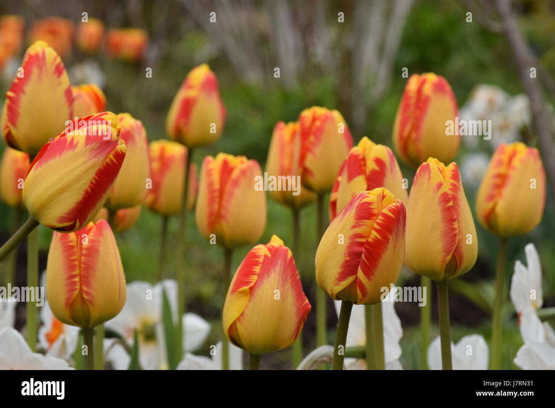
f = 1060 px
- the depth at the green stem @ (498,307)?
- 0.724 m
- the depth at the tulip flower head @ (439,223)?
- 0.607 m
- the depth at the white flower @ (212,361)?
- 0.793 m
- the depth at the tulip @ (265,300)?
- 0.583 m
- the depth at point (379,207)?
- 0.563 m
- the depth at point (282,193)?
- 0.785 m
